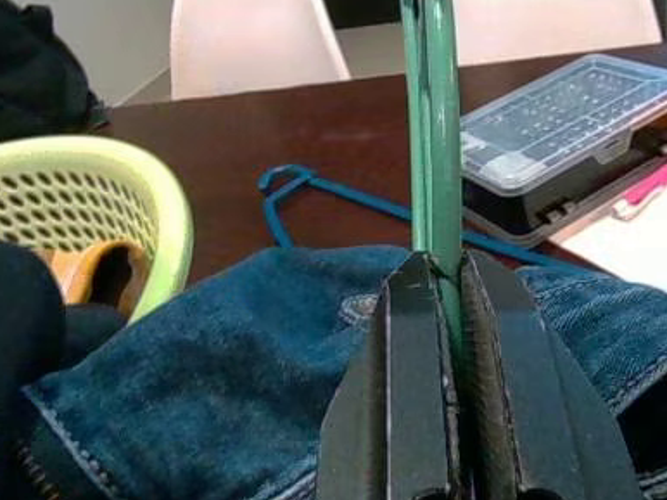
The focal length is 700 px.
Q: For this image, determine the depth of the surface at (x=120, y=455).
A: Around 0.142 metres
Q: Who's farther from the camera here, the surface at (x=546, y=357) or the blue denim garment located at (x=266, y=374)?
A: The blue denim garment located at (x=266, y=374)
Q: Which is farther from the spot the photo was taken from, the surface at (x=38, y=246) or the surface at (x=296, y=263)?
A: The surface at (x=38, y=246)
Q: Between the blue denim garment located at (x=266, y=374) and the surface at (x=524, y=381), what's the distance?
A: Around 0.084 metres
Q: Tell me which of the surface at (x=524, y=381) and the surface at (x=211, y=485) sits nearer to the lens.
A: The surface at (x=524, y=381)
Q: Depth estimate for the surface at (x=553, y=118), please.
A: Around 0.478 metres
